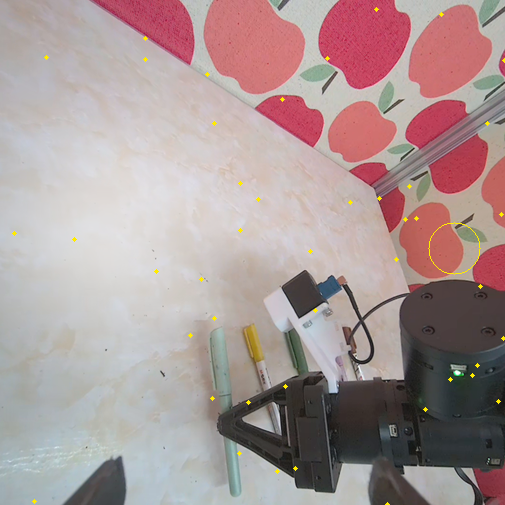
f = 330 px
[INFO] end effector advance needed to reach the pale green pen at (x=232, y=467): 14.1 cm
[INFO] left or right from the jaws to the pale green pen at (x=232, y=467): left
